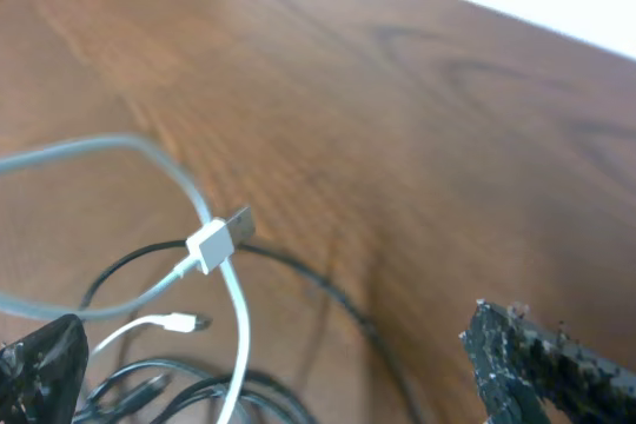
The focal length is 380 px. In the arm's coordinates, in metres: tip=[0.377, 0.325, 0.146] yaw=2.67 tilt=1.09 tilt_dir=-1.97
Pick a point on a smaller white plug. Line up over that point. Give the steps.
Smaller white plug: pixel (176, 323)
Where the gripper would land: below the picture
Gap right in the picture ≈ -0.084 m
Gap up in the picture ≈ 0.066 m
Picture right, in the arm's axes = (cos(yaw), sin(yaw)) = (cos(2.67), sin(2.67)) = (-0.891, 0.454)
Picture up, in the arm's axes = (-sin(yaw), cos(yaw)) = (-0.454, -0.891)
Move = gap right × picture right + gap up × picture up = -0.084 × (-0.891, 0.454) + 0.066 × (-0.454, -0.891) = (0.045, -0.097) m
Target = tip + move = (0.377, 0.325) + (0.045, -0.097) = (0.422, 0.228) m
Distance to move = √(0.045² + (-0.097)²) = 0.107 m
Lined up before moving (within 0.02 m)? 0.107 ≥ 0.02, so no
